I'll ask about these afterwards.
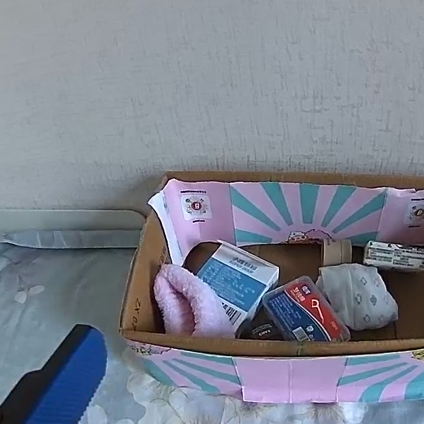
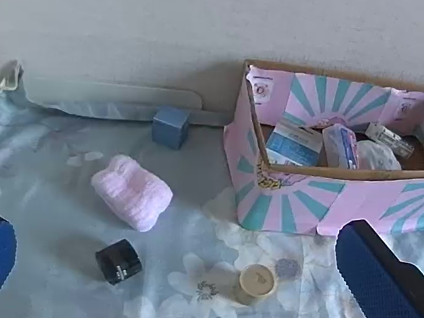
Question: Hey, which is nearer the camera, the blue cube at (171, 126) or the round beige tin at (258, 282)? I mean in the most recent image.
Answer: the round beige tin

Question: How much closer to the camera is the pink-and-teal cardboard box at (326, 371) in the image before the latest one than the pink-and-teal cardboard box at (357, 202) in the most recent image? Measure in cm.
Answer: 12.1 centimeters

